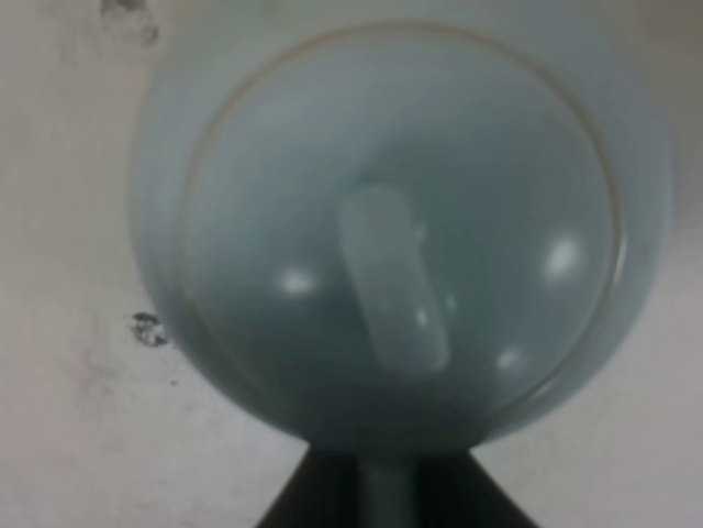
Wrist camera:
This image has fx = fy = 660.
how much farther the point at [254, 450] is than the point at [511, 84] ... 35 mm.
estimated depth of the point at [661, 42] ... 130 mm.
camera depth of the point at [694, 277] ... 143 mm.
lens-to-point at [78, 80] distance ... 143 mm.
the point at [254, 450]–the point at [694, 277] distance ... 110 mm.
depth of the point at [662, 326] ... 147 mm.
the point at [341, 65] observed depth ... 133 mm.
